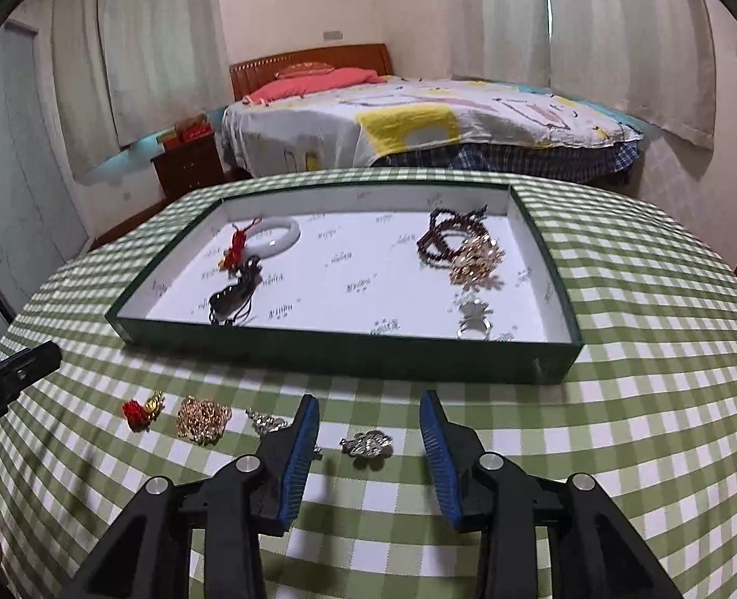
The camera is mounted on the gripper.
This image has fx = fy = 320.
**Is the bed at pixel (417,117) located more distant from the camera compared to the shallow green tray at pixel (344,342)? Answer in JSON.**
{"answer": true}

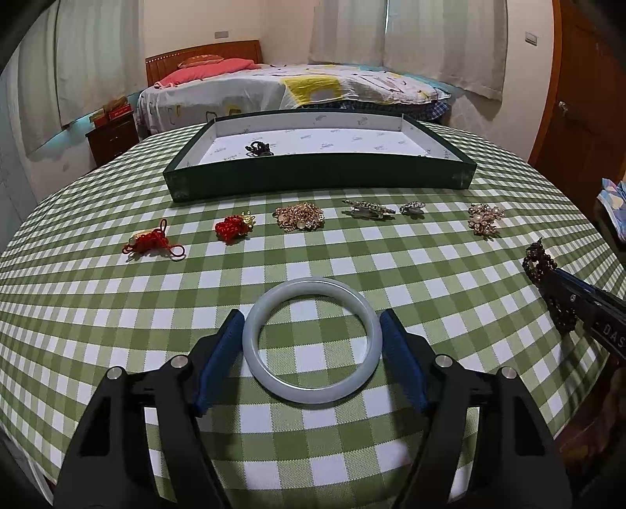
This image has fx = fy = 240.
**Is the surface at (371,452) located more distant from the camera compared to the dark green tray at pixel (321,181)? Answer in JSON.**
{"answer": false}

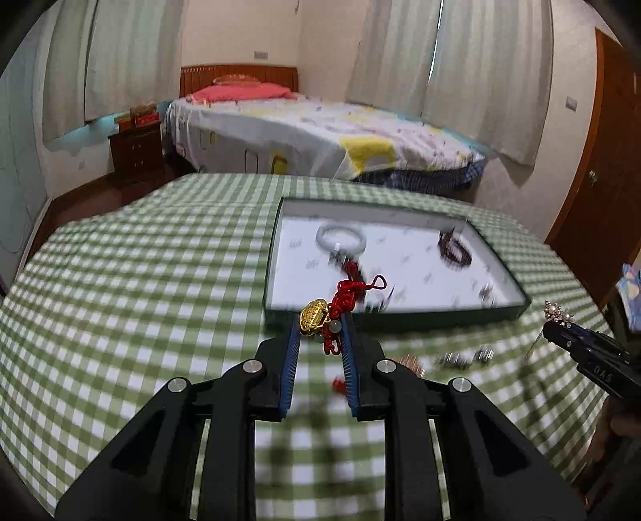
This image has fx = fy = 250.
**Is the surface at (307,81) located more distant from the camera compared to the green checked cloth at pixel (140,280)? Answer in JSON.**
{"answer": true}

